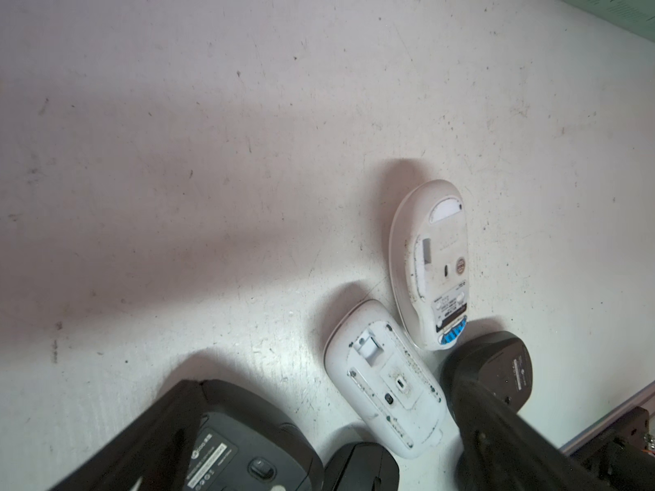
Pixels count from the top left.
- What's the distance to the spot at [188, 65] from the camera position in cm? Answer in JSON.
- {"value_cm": 14.0}
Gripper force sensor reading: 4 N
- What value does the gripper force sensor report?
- 4 N
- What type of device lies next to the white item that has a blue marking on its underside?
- Mouse
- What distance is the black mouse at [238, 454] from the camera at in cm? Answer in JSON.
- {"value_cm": 13.5}
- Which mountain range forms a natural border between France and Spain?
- The Pyrenees form a natural border between France and Spain.
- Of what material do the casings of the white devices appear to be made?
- Hard plastic
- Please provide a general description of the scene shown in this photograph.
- Several white and dark computer mice lie close together on a pale, scuffed surface, and at least some of them are turned over to show their undersides. Two dark gripper fingers extend into the view from the bottom edge. Part of a green object is visible in the upper right corner.
